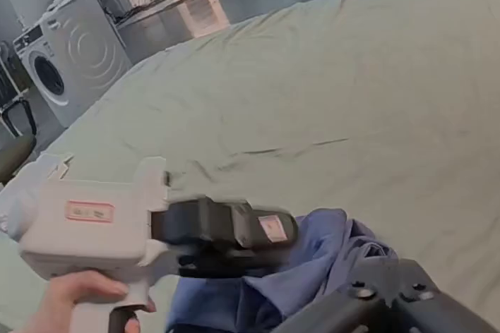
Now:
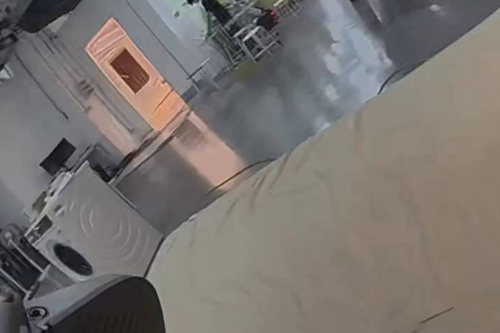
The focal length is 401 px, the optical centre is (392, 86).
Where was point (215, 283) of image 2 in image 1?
[163, 95]
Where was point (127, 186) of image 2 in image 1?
[126, 33]
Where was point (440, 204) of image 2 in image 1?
[381, 62]
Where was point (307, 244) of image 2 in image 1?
[254, 74]
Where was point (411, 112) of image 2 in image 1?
out of view
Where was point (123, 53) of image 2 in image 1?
out of view
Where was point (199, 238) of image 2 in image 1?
[167, 63]
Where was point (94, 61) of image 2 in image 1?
out of view
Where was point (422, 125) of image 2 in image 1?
[399, 8]
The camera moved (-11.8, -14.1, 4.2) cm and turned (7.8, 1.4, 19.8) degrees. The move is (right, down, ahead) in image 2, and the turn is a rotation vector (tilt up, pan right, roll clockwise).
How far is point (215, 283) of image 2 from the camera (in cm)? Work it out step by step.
Match in image 1: (163, 95)
Lens distortion: too large to triangulate
Depth by eye: about 87.8 cm
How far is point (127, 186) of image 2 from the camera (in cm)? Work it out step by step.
Match in image 1: (126, 33)
Lens distortion: too large to triangulate
Depth by eye: about 507.8 cm
